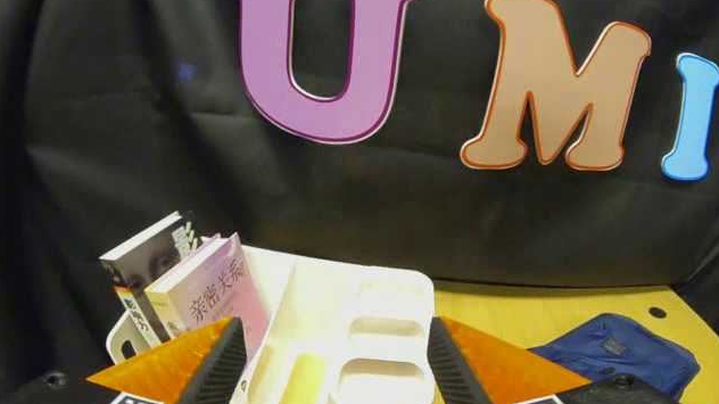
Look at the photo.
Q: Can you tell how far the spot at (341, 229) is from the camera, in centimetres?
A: Around 67.6 cm.
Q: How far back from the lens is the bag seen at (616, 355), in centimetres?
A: It's roughly 45.7 cm from the lens.
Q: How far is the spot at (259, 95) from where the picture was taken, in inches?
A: 20.9 in or so.
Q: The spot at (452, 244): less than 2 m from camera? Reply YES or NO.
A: YES
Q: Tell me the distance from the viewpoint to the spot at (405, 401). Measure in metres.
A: 0.309 m, roughly.
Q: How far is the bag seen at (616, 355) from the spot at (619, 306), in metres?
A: Approximately 0.275 m.
